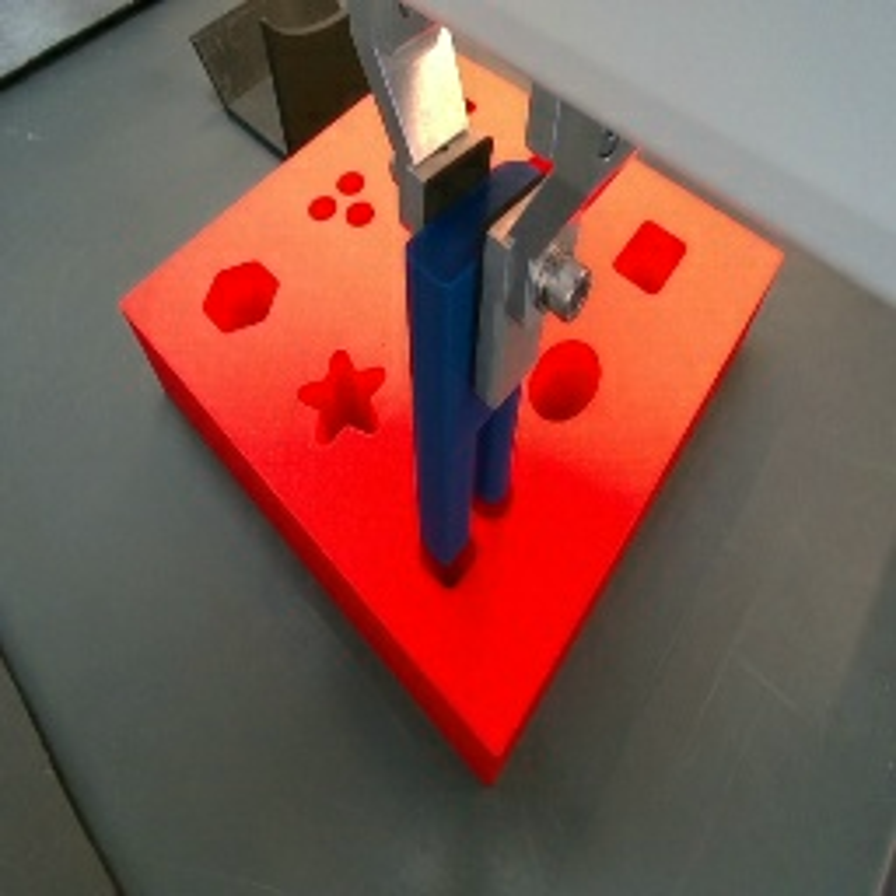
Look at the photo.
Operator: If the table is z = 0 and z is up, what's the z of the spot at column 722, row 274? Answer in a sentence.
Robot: It's 4.9 centimetres up.
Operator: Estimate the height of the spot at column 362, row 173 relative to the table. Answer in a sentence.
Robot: Its height is 5.0 centimetres.
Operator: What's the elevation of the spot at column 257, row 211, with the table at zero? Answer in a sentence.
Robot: It's 5.0 centimetres up.
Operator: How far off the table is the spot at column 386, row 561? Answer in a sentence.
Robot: Its height is 4.9 centimetres.
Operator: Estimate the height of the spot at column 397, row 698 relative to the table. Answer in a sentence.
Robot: Its height is 0.0 centimetres.
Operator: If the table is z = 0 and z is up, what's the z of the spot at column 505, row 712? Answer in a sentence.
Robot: It's 4.8 centimetres up.
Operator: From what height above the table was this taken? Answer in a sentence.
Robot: It's 23.3 centimetres up.
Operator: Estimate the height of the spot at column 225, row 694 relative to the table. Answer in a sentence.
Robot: It's 0.0 centimetres up.
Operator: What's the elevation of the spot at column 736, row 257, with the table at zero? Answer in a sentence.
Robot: Its height is 4.9 centimetres.
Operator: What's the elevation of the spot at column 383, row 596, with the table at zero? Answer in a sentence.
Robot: It's 4.9 centimetres up.
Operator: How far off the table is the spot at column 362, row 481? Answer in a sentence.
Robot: Its height is 4.9 centimetres.
